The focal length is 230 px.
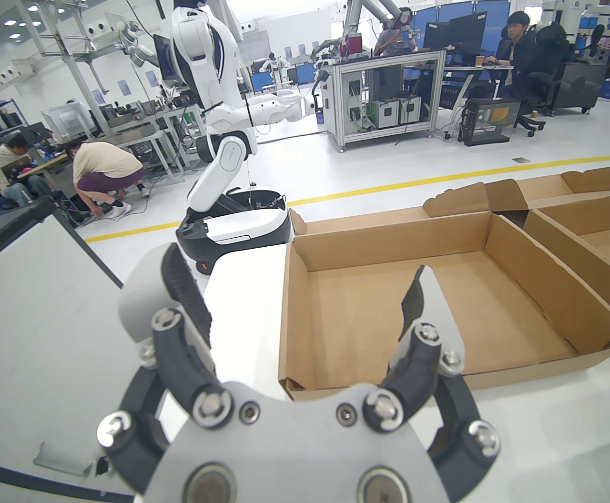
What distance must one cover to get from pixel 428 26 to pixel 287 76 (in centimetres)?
292.4

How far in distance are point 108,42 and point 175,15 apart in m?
4.284

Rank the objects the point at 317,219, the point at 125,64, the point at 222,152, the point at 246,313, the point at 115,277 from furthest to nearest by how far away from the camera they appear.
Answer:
the point at 125,64
the point at 317,219
the point at 222,152
the point at 115,277
the point at 246,313

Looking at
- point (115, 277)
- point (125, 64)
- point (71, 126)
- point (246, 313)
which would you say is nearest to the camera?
point (246, 313)

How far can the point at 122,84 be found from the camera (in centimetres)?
407.7

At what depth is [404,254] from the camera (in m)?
0.368

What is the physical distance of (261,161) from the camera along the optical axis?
3050mm

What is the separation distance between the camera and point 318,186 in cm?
226.5

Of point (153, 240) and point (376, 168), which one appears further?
point (376, 168)

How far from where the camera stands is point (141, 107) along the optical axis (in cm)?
321.6

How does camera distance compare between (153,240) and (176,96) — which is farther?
(176,96)

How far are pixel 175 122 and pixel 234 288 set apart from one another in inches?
150.18

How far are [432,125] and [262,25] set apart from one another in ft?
12.856

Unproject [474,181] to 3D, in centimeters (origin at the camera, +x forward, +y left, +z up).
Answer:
(187.3, -151.4, 62.5)

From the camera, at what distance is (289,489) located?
0.045 metres

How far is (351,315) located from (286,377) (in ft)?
0.473

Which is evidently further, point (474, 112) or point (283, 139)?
point (283, 139)

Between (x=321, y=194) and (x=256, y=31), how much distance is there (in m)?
4.442

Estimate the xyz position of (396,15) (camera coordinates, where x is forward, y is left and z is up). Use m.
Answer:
(2.310, -1.101, 2.654)

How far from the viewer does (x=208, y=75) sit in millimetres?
894

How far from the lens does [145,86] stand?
403.9 centimetres

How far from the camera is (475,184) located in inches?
14.43

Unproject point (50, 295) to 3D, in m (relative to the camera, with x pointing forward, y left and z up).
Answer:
(0.362, 0.425, -0.070)
